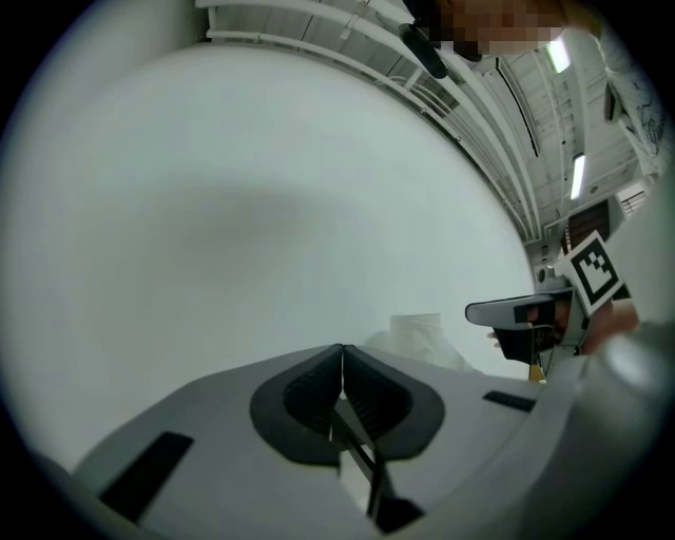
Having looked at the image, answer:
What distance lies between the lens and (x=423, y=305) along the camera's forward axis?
0.239 metres

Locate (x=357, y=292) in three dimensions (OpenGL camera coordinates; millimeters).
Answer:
(22, -30, -193)

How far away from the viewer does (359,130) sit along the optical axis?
1.058 feet

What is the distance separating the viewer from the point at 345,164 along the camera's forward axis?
25.5 centimetres

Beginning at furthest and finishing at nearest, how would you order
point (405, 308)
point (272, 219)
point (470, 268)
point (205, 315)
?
point (470, 268)
point (405, 308)
point (272, 219)
point (205, 315)

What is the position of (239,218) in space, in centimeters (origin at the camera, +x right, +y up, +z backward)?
(-11.0, 5.5, -15.6)

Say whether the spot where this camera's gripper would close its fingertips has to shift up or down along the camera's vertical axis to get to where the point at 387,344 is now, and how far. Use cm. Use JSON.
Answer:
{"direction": "down", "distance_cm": 4.5}

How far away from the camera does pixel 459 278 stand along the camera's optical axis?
320 millimetres

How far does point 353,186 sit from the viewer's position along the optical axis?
24.5 centimetres

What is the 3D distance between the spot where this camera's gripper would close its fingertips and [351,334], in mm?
69

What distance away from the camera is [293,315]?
0.155 m

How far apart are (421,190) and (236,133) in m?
0.408

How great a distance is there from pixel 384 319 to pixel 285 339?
0.410ft

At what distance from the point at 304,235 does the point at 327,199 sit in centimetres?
7.0

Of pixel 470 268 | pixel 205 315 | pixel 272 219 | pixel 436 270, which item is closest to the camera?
pixel 205 315

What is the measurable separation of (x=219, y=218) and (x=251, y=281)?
0.261 ft

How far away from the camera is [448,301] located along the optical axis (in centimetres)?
27.7

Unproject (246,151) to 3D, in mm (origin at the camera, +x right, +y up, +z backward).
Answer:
(-133, 169, -180)

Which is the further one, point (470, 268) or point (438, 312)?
point (470, 268)

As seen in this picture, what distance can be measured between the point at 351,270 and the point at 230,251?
139 mm

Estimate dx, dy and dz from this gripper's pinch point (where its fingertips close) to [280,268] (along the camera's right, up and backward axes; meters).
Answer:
(-0.070, 0.053, -0.052)

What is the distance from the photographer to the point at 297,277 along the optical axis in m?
0.167

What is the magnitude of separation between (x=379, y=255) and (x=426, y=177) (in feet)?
1.208

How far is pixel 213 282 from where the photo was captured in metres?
0.130

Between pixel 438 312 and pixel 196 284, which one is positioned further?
pixel 438 312

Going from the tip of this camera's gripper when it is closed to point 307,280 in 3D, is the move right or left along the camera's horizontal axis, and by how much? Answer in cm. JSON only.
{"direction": "left", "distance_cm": 4.2}
